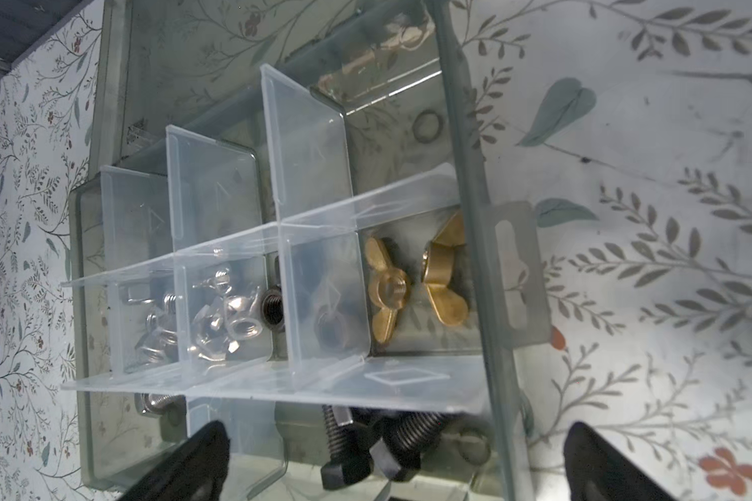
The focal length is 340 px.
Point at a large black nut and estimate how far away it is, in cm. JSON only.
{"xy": [399, 467], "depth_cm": 14.3}
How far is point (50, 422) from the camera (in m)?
0.39
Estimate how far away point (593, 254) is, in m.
0.13
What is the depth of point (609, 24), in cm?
13.2
